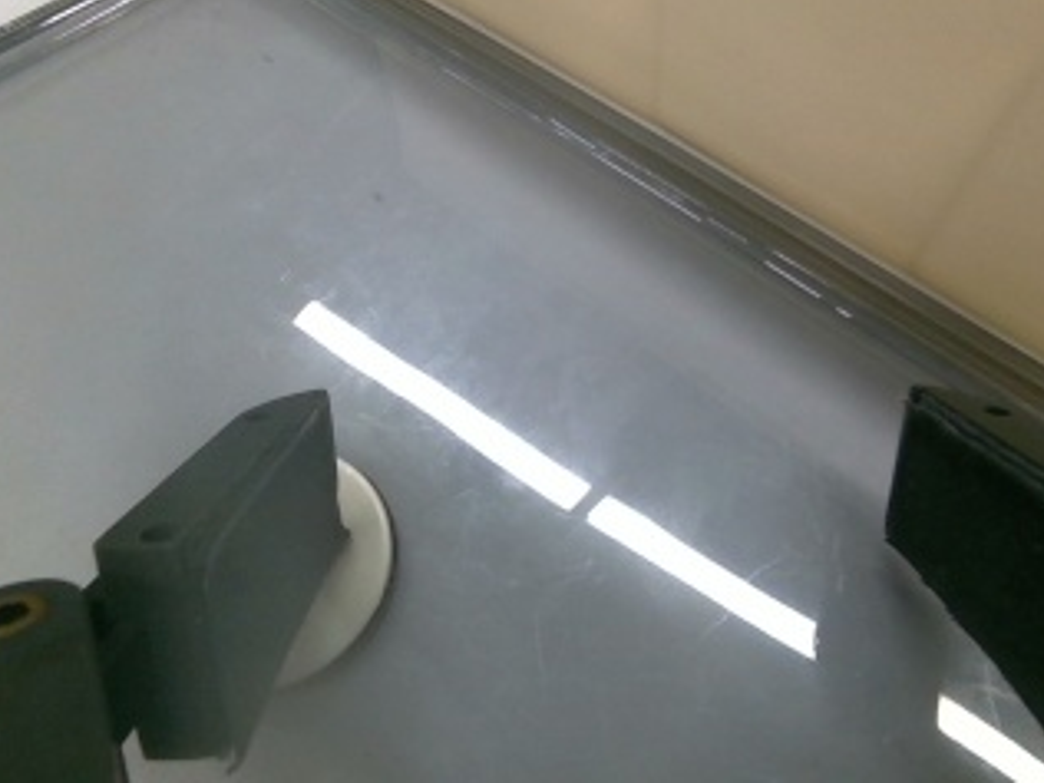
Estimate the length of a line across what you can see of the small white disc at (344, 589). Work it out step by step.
True size ≈ 2.6 cm
Edge pixels: (322, 669), (373, 487)
Size in the image = √((373 − 322)² + (669 − 487)²) = 189 px
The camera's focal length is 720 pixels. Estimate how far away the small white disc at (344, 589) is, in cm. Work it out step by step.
Depth = focal length × true size / size in the image = 720 × 2.6 / 189 = 9.9 cm
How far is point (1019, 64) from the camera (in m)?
0.088
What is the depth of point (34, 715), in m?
0.046
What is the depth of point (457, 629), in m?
0.102
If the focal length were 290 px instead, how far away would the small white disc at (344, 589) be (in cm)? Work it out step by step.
Depth = focal length × true size / size in the image = 290 × 2.6 / 189 = 4.0 cm
